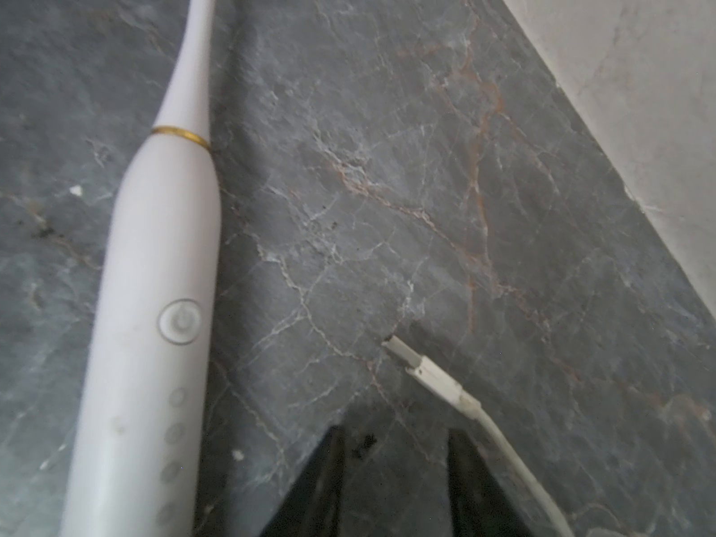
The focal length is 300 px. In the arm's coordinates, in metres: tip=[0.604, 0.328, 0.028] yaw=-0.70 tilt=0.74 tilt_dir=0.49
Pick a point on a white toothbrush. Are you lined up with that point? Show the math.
White toothbrush: pixel (134, 468)
Spot straight below the gripper: (399, 437)
Error right in the picture ~ -0.066 m
Error up in the picture ~ 0.003 m
Picture right, in the arm's axes = (cos(yaw), sin(yaw)) = (cos(-0.70), sin(-0.70)) = (0.765, -0.644)
Picture up, in the arm's axes = (-sin(yaw), cos(yaw)) = (0.644, 0.765)
Move = error right * picture right + error up * picture up = -0.066 * (0.765, -0.644) + 0.003 * (0.644, 0.765) = (-0.049, 0.045) m
Target = tip + move = (0.604, 0.328) + (-0.049, 0.045) = (0.555, 0.373) m
Distance to move = sqrt((-0.049)**2 + 0.045**2) = 0.067 m
Lined up (within 0.02 m)? 0.067 >= 0.02, so no
